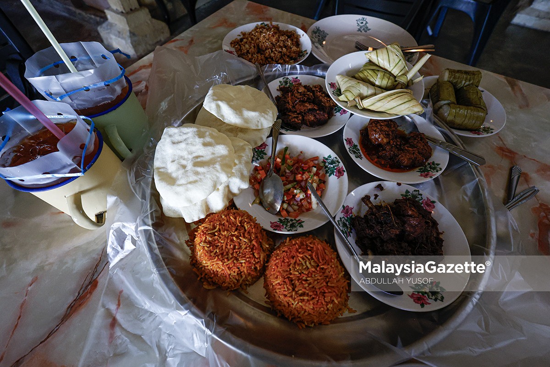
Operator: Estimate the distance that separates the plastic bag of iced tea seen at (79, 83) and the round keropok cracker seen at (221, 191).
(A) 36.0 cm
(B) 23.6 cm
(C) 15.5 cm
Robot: (B)
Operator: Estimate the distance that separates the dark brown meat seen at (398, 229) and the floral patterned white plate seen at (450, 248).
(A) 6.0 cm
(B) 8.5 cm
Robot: (B)
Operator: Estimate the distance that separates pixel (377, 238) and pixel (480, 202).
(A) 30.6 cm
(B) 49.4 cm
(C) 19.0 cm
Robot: (C)
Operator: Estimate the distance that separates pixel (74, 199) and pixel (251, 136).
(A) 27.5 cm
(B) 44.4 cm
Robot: (A)
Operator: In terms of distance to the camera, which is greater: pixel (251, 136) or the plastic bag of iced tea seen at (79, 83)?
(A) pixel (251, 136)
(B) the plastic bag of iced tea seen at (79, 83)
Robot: (A)
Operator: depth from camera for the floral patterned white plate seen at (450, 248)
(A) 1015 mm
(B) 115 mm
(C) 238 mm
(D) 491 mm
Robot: (D)
